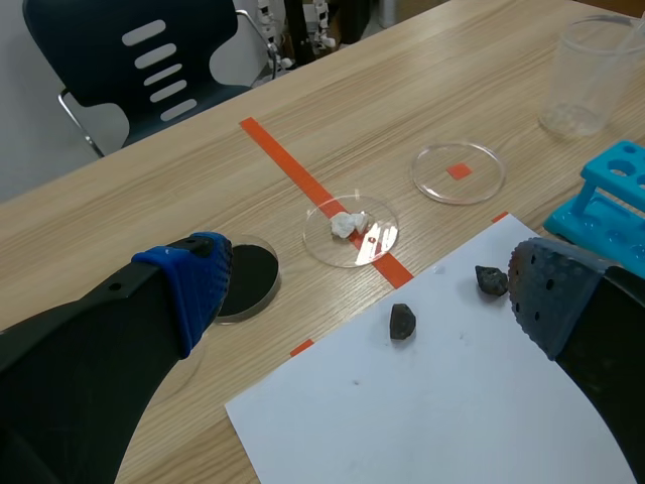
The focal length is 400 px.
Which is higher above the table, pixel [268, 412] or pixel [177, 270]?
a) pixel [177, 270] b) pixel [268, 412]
a)
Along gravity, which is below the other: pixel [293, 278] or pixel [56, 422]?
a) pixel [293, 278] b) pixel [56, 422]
a)
